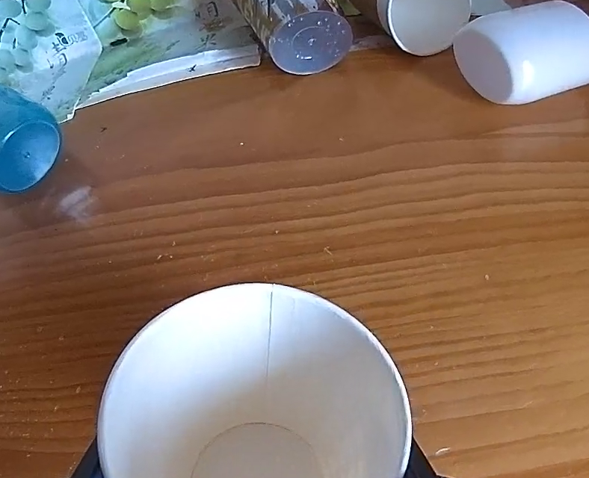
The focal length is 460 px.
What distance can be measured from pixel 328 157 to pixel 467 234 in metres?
0.086

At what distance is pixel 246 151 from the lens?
0.869ft

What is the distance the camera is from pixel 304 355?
0.115 meters

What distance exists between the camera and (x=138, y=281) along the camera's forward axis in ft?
0.738

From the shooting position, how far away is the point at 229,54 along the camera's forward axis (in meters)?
0.322

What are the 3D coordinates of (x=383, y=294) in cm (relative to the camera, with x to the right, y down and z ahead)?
(4.0, 2.4, 20.2)

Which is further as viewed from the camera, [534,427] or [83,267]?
[83,267]

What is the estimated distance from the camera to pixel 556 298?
188 mm

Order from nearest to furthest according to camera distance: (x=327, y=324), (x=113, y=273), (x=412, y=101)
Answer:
(x=327, y=324)
(x=113, y=273)
(x=412, y=101)

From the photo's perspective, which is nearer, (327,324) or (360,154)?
(327,324)

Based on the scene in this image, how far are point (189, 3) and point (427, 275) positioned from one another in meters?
0.314

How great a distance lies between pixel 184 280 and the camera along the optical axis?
0.724ft

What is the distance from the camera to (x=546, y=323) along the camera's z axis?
182 mm

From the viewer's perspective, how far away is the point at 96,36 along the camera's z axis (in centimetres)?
37.2

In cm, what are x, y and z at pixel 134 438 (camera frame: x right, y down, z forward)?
(-3.8, 4.7, 9.7)

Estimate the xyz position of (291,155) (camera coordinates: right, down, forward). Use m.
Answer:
(-0.001, -0.047, 0.257)

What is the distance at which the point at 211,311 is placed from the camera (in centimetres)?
10.9

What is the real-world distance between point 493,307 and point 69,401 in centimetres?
20.3

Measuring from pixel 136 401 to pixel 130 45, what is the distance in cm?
36.5

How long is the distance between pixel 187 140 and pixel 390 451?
23.5 cm

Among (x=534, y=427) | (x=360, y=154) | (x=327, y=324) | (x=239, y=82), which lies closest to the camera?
(x=327, y=324)

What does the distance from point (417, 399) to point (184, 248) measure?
135 millimetres

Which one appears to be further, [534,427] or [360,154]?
[360,154]
